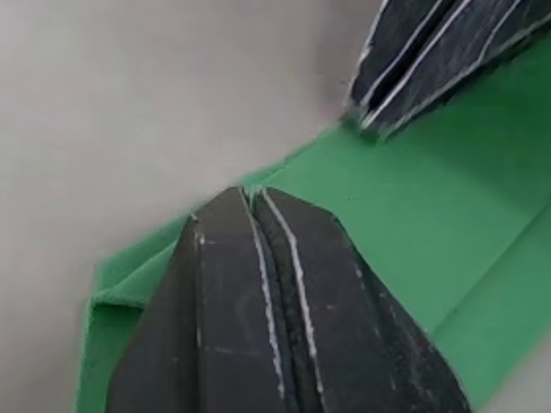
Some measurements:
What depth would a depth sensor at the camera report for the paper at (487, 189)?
4.9 inches

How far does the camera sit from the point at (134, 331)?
3.0 inches

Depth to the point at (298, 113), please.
4.6 inches

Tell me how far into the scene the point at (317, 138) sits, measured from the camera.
4.7 inches

